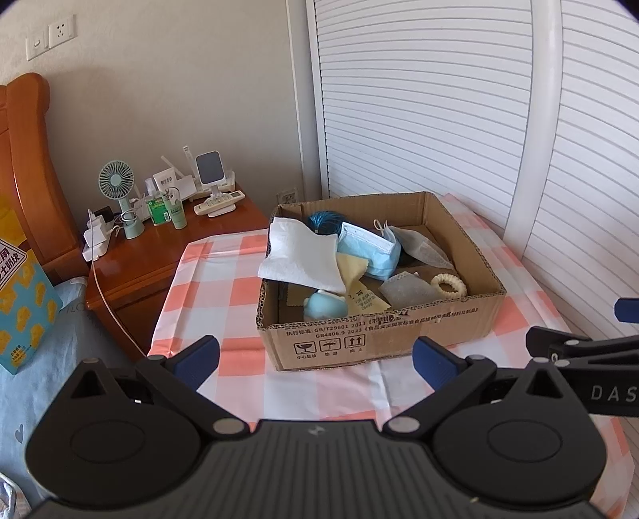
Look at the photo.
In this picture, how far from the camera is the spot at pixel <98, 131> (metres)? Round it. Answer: 0.65
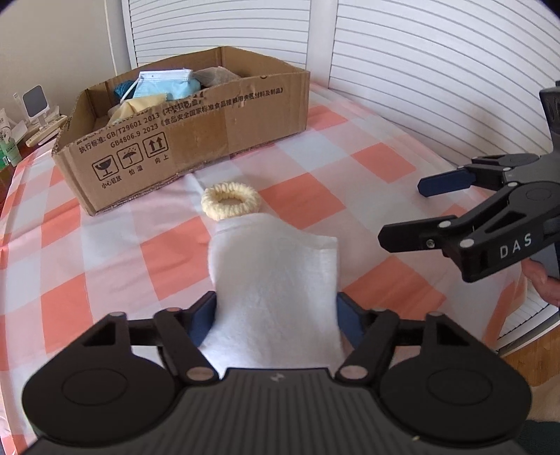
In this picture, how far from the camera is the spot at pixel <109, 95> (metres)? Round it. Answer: 0.31
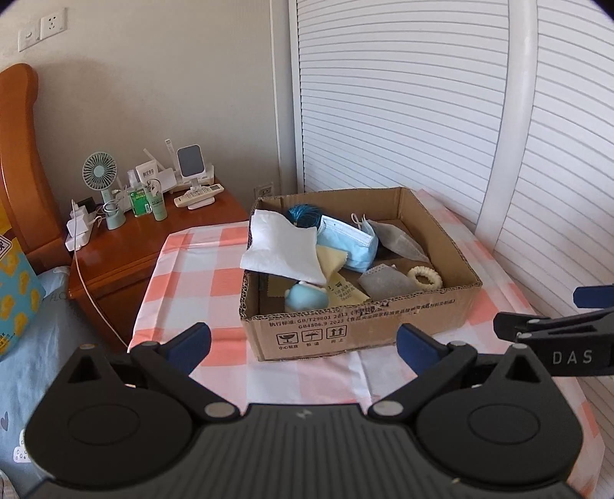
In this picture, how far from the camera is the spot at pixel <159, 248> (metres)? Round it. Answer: 0.57
